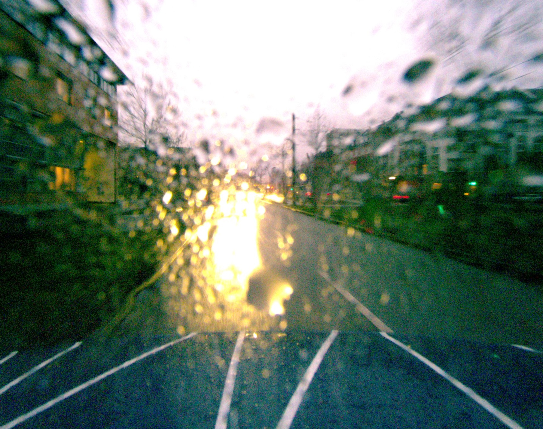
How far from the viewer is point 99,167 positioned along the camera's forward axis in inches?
1070

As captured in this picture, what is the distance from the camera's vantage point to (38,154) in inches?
626

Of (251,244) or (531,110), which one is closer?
(251,244)

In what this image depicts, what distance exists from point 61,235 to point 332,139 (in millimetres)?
16800

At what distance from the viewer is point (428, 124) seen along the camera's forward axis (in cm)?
5496

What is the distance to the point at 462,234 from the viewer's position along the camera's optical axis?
9.87m

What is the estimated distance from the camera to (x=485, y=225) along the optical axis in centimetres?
1362

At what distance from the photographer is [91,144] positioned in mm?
26869

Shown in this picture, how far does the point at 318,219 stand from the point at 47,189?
1774cm

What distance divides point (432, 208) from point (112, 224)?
78.6 feet

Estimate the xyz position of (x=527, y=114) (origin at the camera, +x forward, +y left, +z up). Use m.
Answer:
(51.02, -43.79, 17.39)

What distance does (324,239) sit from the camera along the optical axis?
9.49m

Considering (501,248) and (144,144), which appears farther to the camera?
(144,144)

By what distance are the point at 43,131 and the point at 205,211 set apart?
12226 mm

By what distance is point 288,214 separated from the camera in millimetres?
19033

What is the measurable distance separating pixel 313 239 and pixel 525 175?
60.2 m

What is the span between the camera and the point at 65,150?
18695mm

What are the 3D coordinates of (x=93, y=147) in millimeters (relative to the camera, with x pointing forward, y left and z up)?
(26922, 19062, 7147)

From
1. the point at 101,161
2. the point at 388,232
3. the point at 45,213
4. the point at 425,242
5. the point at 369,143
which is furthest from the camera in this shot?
the point at 369,143

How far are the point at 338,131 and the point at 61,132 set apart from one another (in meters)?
22.0

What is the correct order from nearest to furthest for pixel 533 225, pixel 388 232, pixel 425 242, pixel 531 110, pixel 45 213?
pixel 425 242
pixel 388 232
pixel 533 225
pixel 45 213
pixel 531 110

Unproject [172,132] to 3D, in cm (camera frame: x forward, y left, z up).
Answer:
(1729, 667, 543)

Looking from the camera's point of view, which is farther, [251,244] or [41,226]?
[41,226]
